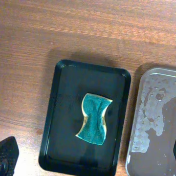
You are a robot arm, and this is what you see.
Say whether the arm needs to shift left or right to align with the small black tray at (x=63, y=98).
Left
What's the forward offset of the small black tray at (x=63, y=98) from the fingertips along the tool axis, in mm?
Around 297 mm
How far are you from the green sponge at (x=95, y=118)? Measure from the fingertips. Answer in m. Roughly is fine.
Around 0.30 m
